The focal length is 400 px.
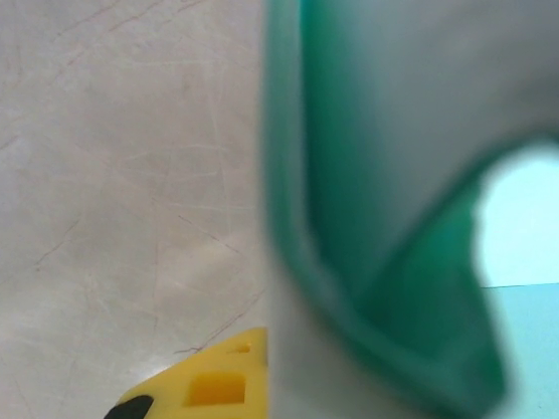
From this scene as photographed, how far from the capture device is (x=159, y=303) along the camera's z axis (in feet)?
0.403

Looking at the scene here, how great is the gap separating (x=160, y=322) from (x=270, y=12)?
101mm

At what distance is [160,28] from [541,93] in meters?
0.139

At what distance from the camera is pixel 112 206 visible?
114 millimetres

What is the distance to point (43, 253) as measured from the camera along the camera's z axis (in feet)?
0.364

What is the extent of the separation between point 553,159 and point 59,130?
0.169 meters

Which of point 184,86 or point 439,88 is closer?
point 184,86

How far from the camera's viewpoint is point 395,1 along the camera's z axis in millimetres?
126

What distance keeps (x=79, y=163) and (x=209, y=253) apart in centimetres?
4.5

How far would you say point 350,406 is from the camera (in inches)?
2.36

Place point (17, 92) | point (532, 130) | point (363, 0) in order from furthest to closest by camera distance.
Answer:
point (532, 130) > point (363, 0) > point (17, 92)

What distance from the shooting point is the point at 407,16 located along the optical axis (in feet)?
0.421

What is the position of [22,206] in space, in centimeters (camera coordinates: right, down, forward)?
(-6.9, -0.1, 10.7)

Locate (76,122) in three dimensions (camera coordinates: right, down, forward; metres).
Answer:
(-0.055, -0.024, 0.107)

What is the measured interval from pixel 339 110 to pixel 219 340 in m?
0.085

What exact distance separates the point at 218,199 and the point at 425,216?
7.4 centimetres

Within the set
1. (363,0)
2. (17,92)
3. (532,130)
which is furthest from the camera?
(532,130)

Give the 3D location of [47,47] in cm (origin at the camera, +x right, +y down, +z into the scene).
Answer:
(-6.0, -4.2, 10.2)

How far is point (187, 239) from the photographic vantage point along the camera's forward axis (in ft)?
0.399

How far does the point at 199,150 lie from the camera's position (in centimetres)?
11.8

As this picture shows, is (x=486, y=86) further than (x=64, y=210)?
Yes

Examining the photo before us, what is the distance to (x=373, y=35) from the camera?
0.416 ft
